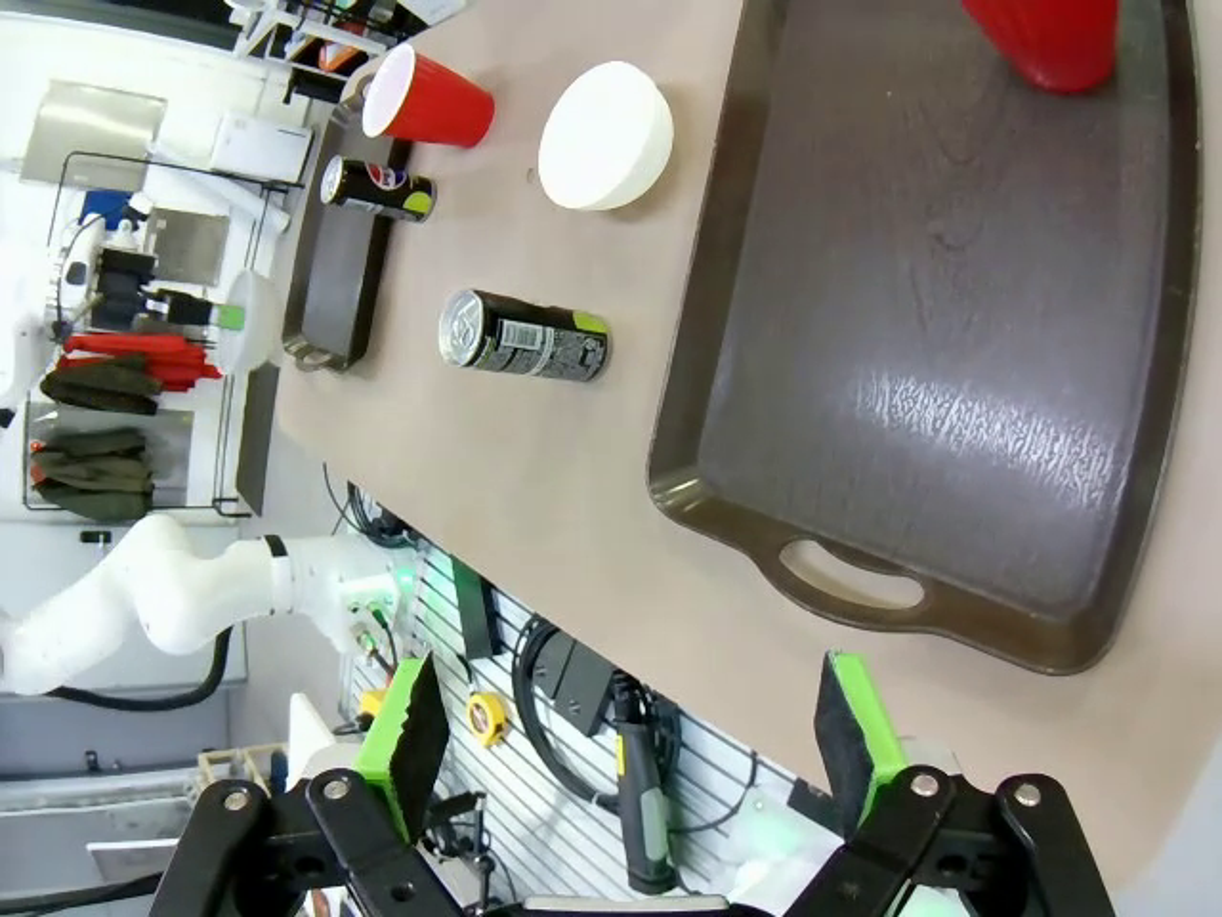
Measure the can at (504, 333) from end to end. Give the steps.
Physical size ≈ 12.1 cm
Edge pixels: (440, 324), (607, 350)
Size in the image = √((607 − 440)² + (350 − 324)²) = 169 px
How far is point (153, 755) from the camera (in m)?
3.984
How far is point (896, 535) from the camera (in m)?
0.342
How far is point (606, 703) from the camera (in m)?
0.693
